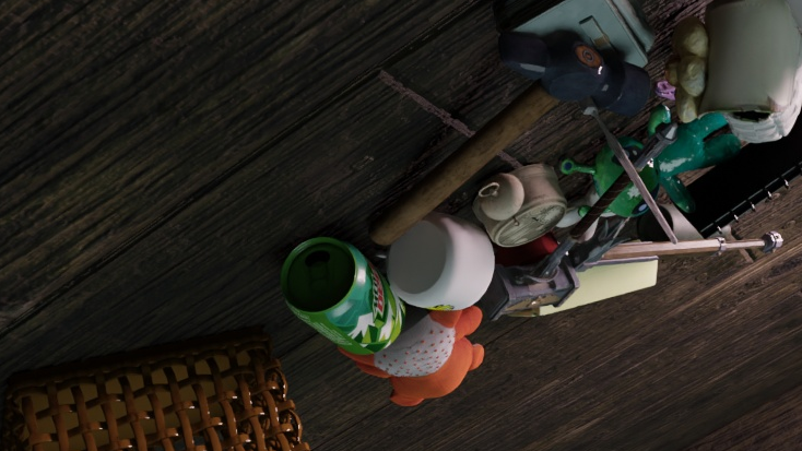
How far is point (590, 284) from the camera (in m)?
1.262
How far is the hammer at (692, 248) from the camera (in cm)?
118.3
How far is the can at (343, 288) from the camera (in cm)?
97.3
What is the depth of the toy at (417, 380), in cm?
118.7
